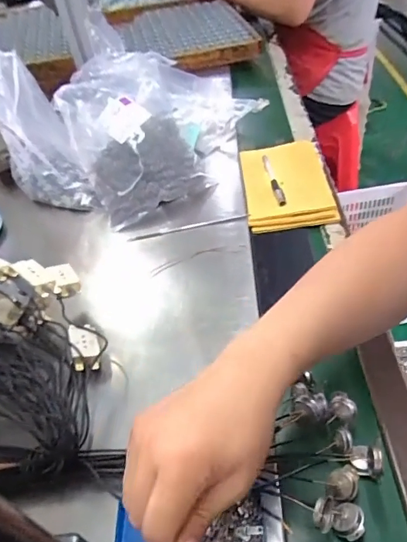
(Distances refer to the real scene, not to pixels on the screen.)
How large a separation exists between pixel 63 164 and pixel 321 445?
594mm

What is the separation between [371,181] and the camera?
7.852 ft

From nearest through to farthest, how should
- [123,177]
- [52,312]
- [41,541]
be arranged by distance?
1. [41,541]
2. [52,312]
3. [123,177]

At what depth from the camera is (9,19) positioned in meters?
1.454

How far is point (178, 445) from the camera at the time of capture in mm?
219

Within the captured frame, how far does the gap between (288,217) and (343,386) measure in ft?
0.960

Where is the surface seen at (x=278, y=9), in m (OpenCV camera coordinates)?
(0.220, -0.694, 1.341)

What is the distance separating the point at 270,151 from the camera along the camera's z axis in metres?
0.780

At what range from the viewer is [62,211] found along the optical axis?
722 millimetres

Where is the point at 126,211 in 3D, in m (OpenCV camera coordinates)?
(-0.104, -0.075, 0.655)

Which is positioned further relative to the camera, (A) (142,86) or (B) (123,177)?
(A) (142,86)

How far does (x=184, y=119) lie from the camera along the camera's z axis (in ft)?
2.666

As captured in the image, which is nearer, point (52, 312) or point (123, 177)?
point (52, 312)

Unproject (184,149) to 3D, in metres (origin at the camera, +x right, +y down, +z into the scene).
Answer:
(-0.022, -0.168, 0.690)

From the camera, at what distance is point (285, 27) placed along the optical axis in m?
1.374

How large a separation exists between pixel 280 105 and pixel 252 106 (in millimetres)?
157

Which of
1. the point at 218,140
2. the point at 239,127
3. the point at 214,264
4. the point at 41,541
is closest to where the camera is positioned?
the point at 41,541

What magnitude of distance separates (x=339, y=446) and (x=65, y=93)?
2.079 ft

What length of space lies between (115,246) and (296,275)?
0.272m

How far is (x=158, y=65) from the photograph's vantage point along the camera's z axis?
83.2 cm

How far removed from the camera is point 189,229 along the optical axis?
2.060 feet

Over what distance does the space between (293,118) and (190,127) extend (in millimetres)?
268

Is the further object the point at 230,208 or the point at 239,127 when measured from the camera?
the point at 239,127
